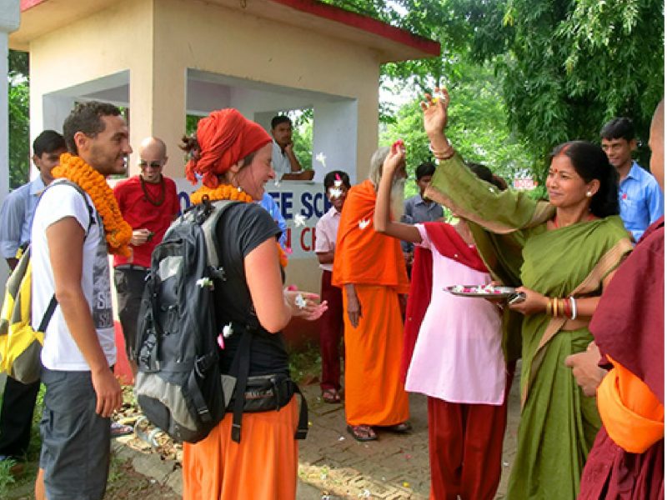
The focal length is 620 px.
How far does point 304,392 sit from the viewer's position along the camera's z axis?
5496 mm

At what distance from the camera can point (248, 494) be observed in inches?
85.0

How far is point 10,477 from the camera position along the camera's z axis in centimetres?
369

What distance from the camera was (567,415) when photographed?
266cm

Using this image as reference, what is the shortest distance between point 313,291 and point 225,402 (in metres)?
4.67

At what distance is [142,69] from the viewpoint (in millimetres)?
5406

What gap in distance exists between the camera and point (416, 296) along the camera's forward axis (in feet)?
12.1

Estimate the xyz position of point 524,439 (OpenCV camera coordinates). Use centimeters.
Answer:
(85, 85, 279)

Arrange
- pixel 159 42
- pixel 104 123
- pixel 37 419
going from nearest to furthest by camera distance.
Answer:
pixel 104 123
pixel 37 419
pixel 159 42

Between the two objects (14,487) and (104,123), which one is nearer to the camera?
(104,123)

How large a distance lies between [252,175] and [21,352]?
46.1 inches

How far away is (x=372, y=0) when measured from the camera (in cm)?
987

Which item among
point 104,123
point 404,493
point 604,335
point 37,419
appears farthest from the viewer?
point 37,419

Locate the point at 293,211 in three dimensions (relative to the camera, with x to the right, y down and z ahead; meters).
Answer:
(-0.41, -0.40, 6.47)

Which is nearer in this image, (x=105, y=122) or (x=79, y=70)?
(x=105, y=122)

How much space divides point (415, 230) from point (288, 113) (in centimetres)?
992

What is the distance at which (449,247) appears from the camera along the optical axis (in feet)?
10.9

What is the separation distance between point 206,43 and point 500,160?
1324cm

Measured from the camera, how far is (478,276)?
3299 millimetres

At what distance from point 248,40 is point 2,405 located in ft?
12.6

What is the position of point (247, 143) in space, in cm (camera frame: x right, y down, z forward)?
(-31, -38, 222)

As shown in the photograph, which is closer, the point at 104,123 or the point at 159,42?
the point at 104,123

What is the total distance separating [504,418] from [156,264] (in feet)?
6.64
